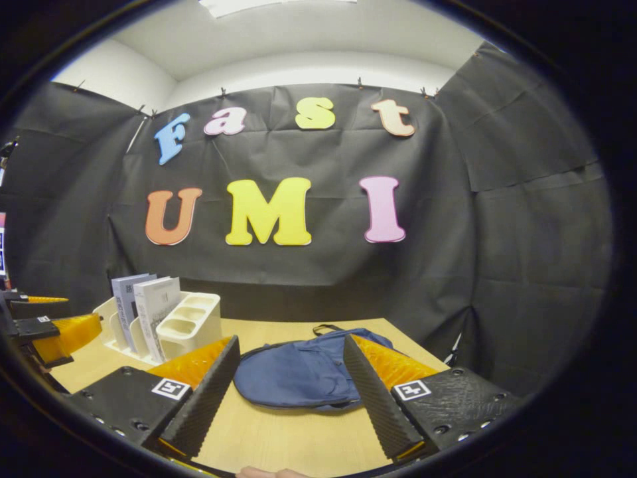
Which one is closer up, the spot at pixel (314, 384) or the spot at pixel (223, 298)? spot at pixel (314, 384)
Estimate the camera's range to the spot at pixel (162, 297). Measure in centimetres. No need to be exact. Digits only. 41
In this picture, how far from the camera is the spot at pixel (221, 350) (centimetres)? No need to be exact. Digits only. 11
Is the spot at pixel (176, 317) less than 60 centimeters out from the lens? yes
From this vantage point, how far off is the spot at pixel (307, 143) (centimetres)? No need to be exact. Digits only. 89
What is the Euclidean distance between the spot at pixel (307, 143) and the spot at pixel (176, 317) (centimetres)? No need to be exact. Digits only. 92
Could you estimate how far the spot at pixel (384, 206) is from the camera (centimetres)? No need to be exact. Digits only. 82
